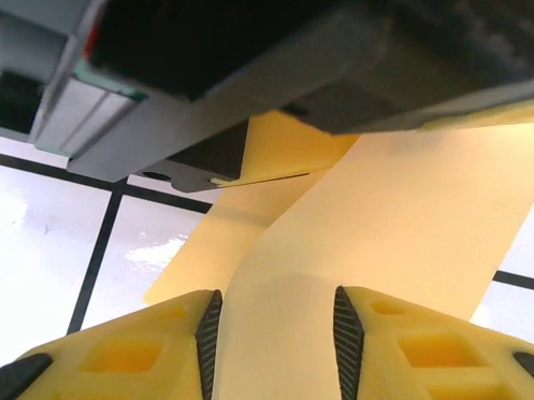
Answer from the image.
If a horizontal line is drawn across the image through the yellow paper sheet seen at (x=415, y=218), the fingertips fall below it.
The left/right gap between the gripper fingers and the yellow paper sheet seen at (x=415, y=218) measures 2.0 inches to the right.
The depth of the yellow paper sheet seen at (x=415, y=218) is 6.1 inches.
